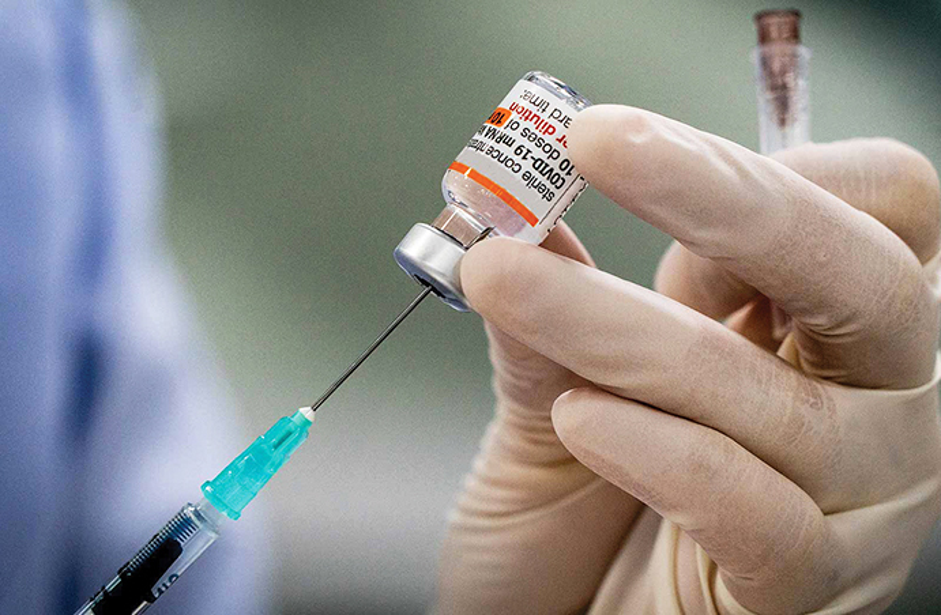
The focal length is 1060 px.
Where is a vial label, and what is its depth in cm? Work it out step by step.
Position in the image: (526, 157)
Opposite edges: (516, 83), (539, 237)
Span in the image = √((539 - 516)² + (237 - 83)²) = 156 px
Real span ≈ 2.0 cm
Depth = focal length · real span / span in the image = 1060 · 2.0 / 156 = 13.6 cm
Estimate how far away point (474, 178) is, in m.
0.14
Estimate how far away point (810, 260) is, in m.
0.14
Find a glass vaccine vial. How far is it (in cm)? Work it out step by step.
Position in the image: (501, 183)
Opposite edges: (425, 283), (572, 90)
Span in the image = √((572 - 425)² + (283 - 90)²) = 243 px
Real span ≈ 3.1 cm
Depth = focal length · real span / span in the image = 1060 · 3.1 / 243 = 13.5 cm
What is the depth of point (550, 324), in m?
0.14
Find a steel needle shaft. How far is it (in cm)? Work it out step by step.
Position in the image: (372, 347)
Opposite edges: (312, 410), (431, 287)
Span in the image = √((431 - 312)² + (410 - 287)²) = 171 px
Real span ≈ 2.3 cm
Depth = focal length · real span / span in the image = 1060 · 2.3 / 171 = 14.3 cm
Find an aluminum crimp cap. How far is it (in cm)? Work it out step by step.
Position in the image: (433, 263)
Opposite edges: (410, 230), (469, 310)
Span in the image = √((469 - 410)² + (310 - 230)²) = 99 px
Real span ≈ 1.3 cm
Depth = focal length · real span / span in the image = 1060 · 1.3 / 99 = 13.9 cm
